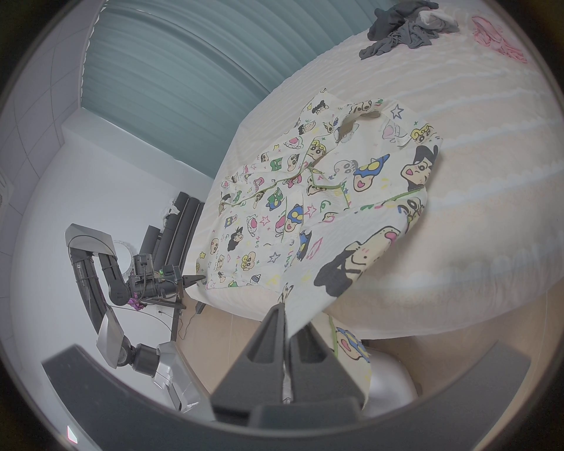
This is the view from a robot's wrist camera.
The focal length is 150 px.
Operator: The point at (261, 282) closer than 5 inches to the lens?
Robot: nope
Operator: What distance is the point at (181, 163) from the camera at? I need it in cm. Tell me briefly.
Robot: Along the camera's viewing axis, the point at (181, 163) is 197.8 centimeters out.
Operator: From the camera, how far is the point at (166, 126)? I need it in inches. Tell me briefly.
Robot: The point at (166, 126) lies at roughly 56.1 inches from the camera.
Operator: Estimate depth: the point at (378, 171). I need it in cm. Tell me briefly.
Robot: From the viewpoint of this photo, the point at (378, 171) is 15.1 centimeters away.
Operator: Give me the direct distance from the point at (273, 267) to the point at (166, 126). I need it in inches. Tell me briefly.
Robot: The point at (273, 267) and the point at (166, 126) are 90.7 inches apart.
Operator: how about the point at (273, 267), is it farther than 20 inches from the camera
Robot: nope
